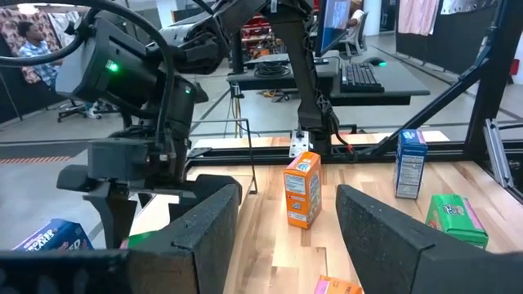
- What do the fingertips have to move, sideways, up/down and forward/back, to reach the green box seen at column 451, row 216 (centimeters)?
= right: 21.4, down: 12.7 and forward: 17.2
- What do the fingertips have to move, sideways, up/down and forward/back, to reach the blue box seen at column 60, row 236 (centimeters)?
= left: 23.7, down: 13.6 and forward: 14.4
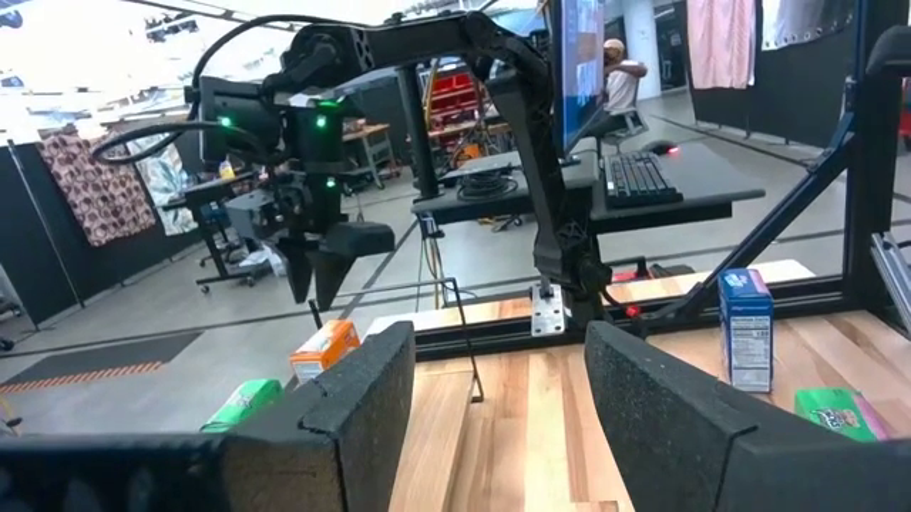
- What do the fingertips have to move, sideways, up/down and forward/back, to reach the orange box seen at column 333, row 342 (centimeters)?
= left: 15.0, down: 20.3 and forward: 35.0
